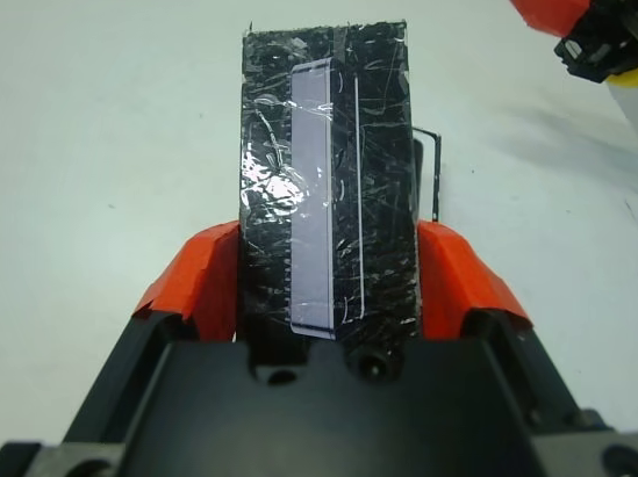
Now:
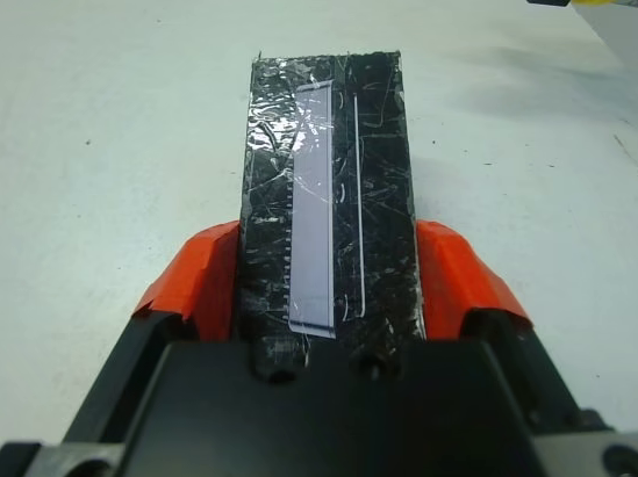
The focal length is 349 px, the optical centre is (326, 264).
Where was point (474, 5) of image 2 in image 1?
[522, 72]
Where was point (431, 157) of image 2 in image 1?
[466, 183]
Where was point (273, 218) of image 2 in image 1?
moved
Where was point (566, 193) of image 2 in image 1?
[574, 234]
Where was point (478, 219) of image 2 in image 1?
[497, 238]
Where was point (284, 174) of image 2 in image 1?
moved
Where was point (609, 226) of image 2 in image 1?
[606, 267]
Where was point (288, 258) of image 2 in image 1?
moved
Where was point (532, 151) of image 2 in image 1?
[551, 197]
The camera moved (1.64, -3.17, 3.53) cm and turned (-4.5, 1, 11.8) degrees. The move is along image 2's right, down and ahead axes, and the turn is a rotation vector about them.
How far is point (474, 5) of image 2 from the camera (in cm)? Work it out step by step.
Match in image 1: (522, 72)
Lens distortion: small
Corrected for the turn = (522, 72) rotated by (4.5, -1, -11.8) degrees = (476, -1)
Parallax in y = -1 - 5 = -6 px, too small to triangulate
Depth by eye ~ 37.9 cm
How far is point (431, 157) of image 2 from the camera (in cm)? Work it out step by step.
Match in image 1: (466, 183)
Lens distortion: small
Corrected for the turn = (466, 183) rotated by (4.5, -1, -11.8) degrees = (440, 127)
Parallax in y = 127 - 157 = -30 px
Pixels from centre = 127 - 264 = -137 px
Depth = (focal length * move down - pixels from centre * move ahead) / parallax = (349 * (-3.17) - (-137) * 3.53) / (-30) = (-1106.33 - (-483.61)) / (-30) = -622.72 / (-30) = 20.8 cm
